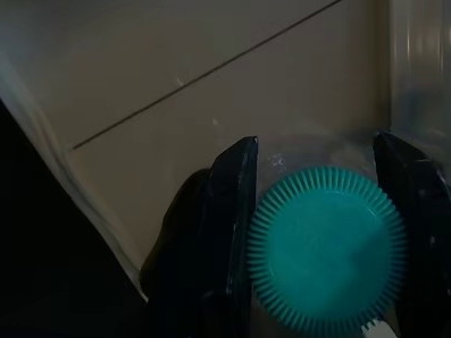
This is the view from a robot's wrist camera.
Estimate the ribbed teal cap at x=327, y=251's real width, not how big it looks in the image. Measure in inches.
1.1 inches
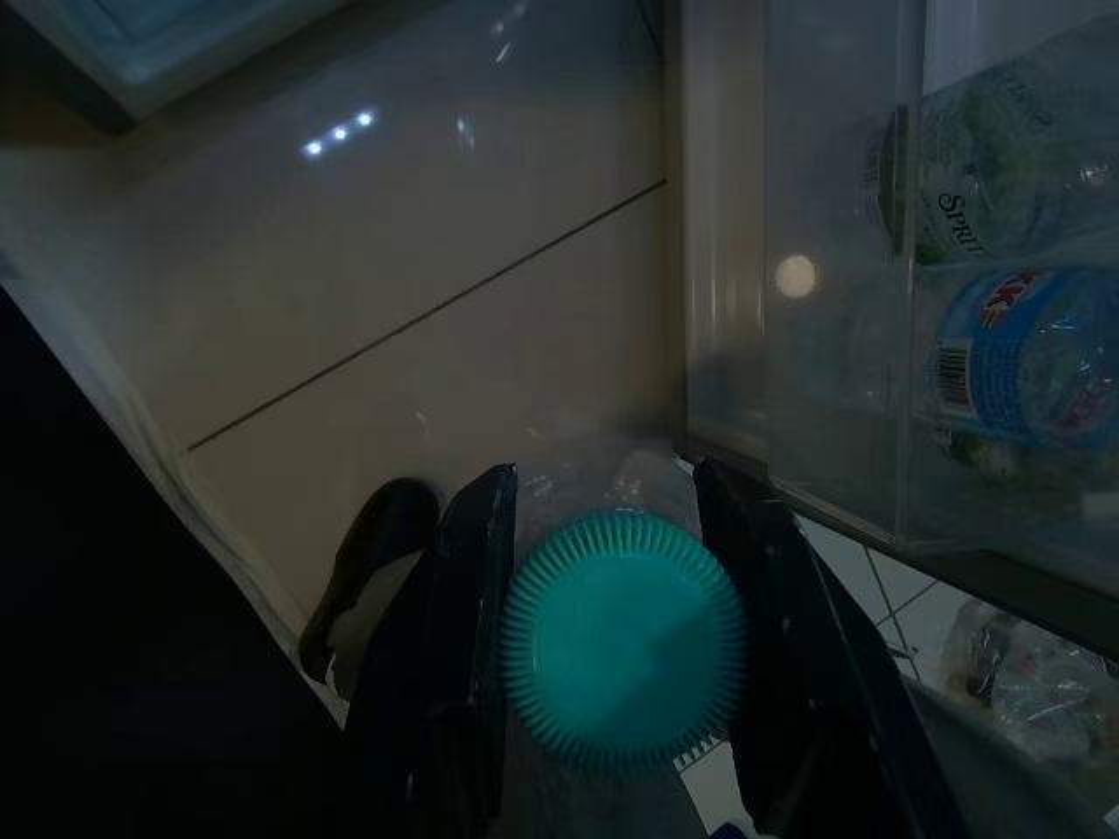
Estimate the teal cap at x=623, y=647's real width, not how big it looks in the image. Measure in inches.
1.1 inches
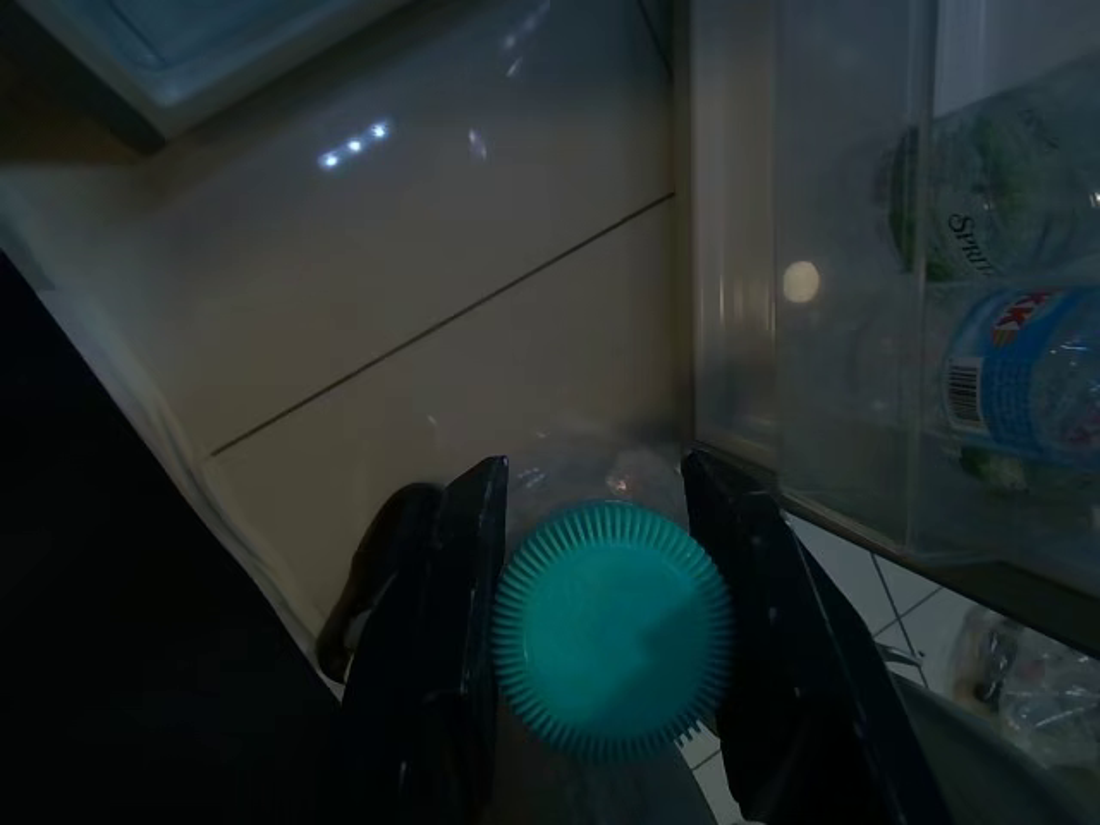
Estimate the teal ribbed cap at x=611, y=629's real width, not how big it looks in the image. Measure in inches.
1.1 inches
